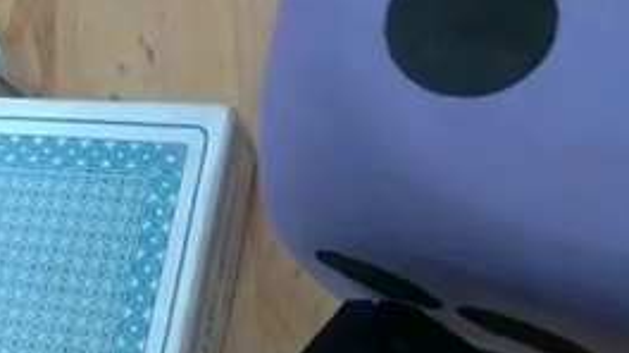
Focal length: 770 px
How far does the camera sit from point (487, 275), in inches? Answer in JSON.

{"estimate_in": 3.1}

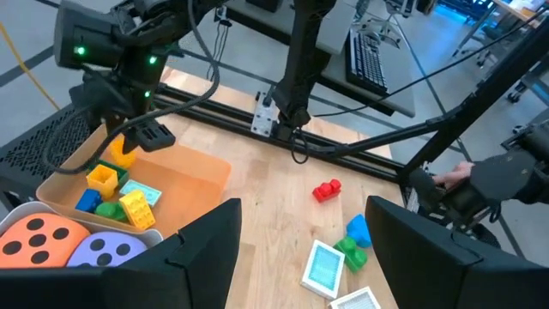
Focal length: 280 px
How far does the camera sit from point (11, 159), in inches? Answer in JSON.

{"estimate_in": 29.7}

